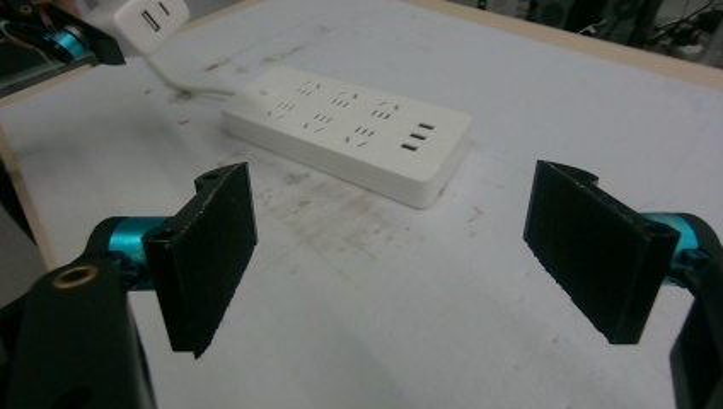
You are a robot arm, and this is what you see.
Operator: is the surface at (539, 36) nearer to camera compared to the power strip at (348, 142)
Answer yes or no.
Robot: No
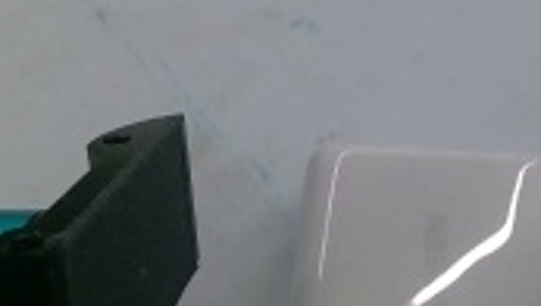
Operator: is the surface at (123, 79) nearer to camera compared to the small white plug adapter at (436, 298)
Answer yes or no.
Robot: No
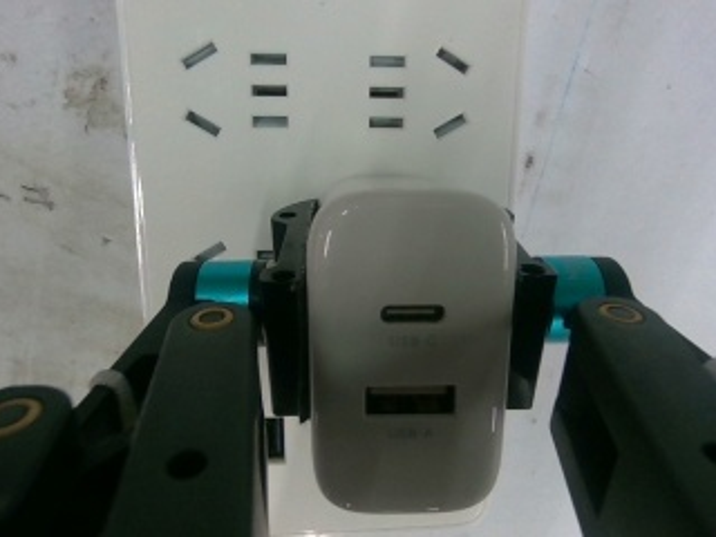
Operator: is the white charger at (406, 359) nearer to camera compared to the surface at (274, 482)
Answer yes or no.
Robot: Yes
